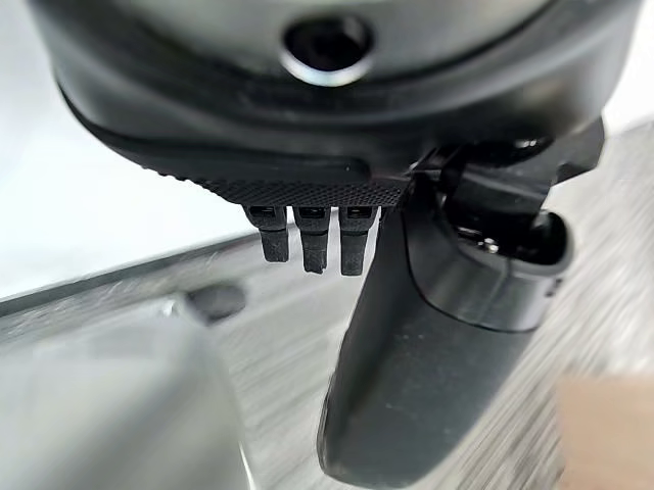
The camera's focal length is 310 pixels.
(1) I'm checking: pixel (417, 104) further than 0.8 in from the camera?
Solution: Yep.
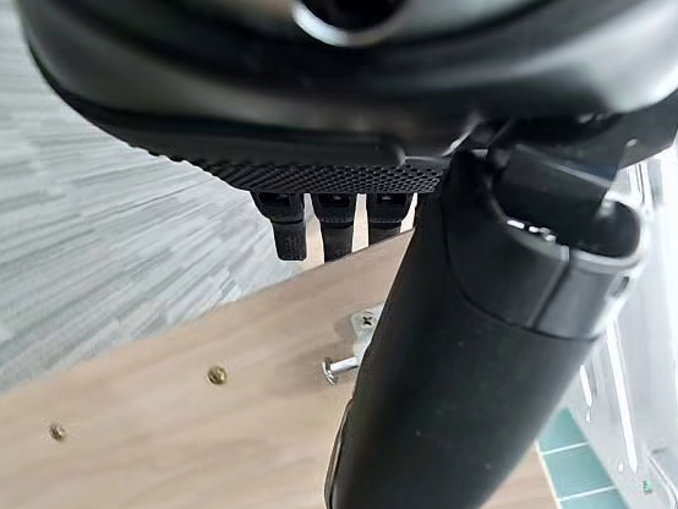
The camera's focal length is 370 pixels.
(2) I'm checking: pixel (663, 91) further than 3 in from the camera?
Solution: Nope.
